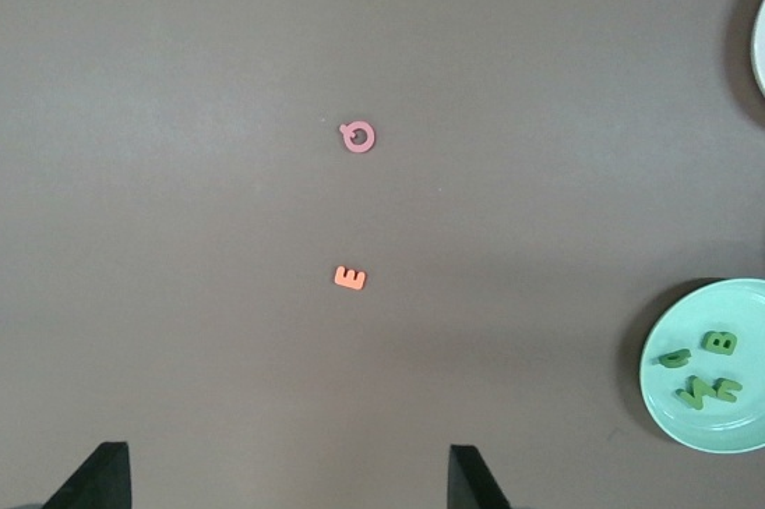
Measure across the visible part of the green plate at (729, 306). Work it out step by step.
True size: about 18.1 cm
Opposite edges: (702, 289), (702, 449)
Size in the image = 449 - 289 = 160 px
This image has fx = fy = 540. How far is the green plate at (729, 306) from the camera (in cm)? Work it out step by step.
Depth = focal length * true size / size in the image = 540 * 18.1 / 160 = 61.1 cm
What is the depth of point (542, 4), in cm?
55.4
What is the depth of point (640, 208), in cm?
58.3
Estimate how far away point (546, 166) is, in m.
0.580
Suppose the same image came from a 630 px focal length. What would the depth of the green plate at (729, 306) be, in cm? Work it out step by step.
Depth = focal length * true size / size in the image = 630 * 18.1 / 160 = 71.3 cm
